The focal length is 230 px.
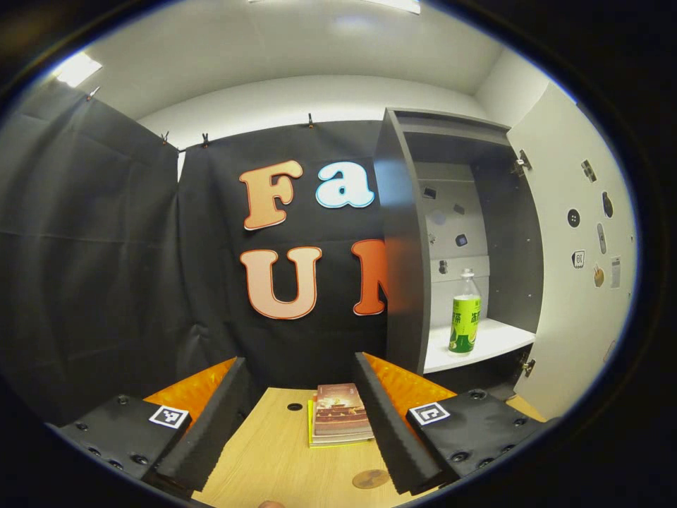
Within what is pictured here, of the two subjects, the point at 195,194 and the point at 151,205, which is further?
the point at 195,194

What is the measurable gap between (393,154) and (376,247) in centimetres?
43.7

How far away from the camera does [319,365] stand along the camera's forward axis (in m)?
0.851

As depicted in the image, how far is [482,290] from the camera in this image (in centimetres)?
66.4

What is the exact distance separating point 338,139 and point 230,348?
120.8cm

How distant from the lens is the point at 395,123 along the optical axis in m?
0.410

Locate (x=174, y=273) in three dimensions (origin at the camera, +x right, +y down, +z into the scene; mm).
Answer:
(-663, 90, 739)

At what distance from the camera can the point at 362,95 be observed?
1198 mm

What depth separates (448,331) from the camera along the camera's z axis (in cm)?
60.3

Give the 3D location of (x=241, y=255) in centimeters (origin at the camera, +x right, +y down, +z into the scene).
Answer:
(-40.1, 0.8, 87.3)

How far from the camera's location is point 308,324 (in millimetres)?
855

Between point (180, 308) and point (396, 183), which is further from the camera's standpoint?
point (180, 308)

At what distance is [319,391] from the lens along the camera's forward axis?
0.628 m

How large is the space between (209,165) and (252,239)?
51.1cm

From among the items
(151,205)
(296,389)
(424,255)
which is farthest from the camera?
(296,389)

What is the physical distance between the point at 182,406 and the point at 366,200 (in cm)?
89.9

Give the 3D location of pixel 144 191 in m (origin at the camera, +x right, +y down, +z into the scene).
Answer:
(-0.729, -0.287, 0.598)

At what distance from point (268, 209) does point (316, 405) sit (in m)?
0.854

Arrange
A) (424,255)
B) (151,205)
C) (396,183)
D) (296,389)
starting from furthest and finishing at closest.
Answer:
(296,389), (151,205), (396,183), (424,255)

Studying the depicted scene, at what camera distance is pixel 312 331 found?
0.854 m

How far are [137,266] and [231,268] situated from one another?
411mm

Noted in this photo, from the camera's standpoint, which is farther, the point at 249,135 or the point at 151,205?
the point at 249,135

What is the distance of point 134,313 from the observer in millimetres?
471
